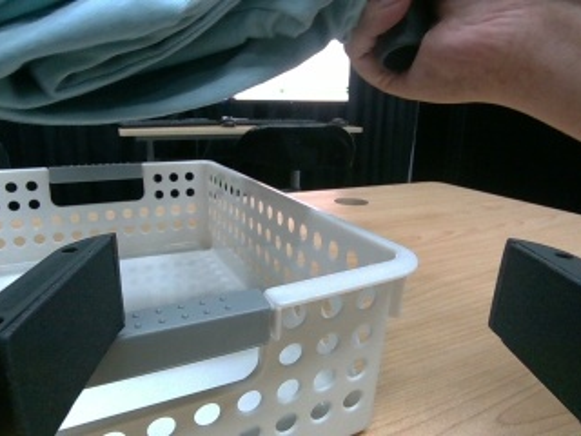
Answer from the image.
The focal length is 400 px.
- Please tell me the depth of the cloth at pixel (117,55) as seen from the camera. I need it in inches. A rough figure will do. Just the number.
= 5
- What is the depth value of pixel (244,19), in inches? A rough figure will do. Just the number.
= 6
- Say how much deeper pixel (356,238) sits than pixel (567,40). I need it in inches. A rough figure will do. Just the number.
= 2
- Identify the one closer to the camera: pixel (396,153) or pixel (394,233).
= pixel (394,233)
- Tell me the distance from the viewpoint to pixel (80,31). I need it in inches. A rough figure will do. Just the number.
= 5
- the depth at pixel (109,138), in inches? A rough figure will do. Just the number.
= 80
